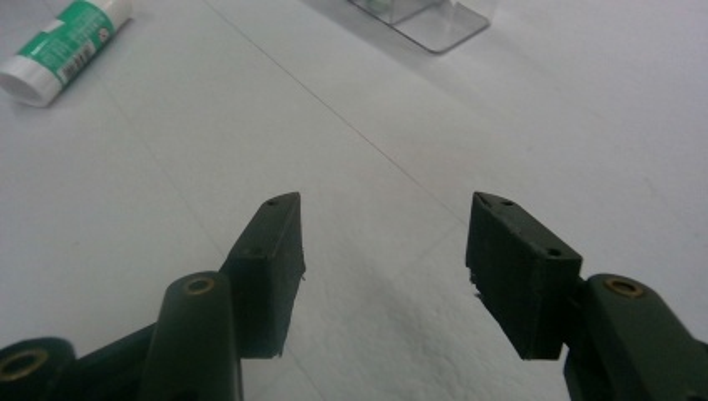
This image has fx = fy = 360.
1. What is the distance between the camera and the spot at (182,162)?
0.187 m
2. For this image, determine the depth of the spot at (436,87).
0.216 m
3. Find the distance between the spot at (132,161) and the camera.
0.188 m
4. For the log: distance between the spot at (501,49) and the spot at (436,87)?
0.060 m
5. Along the viewing direction, how far away is the spot at (501,49)?
0.235 m
6. Need to know if the spot at (236,62) is further from the camera than the spot at (635,186).
yes
7. please estimate depth for the spot at (613,271)
0.155 m
